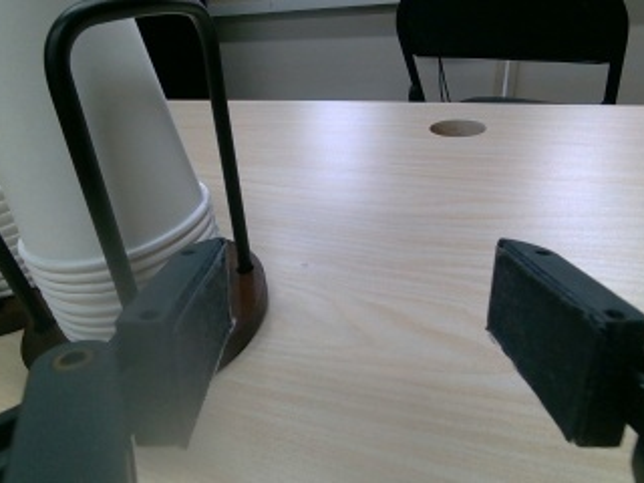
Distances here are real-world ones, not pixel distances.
The straight-line distance between the spot at pixel (391,278) and the spot at pixel (294,353) is 6.4 centimetres.
The z-distance from the camera to the spot at pixel (294,353) is 18.0 centimetres.
The camera sees the spot at pixel (274,256) at a depth of 24.2 centimetres.
Comparing how far the spot at pixel (192,270) and the spot at pixel (27,236) are from the camera, the farther is the spot at pixel (27,236).
The depth of the spot at pixel (5,123) is 13.1 centimetres.
The image puts the spot at pixel (375,298) at a depth of 20.4 centimetres.
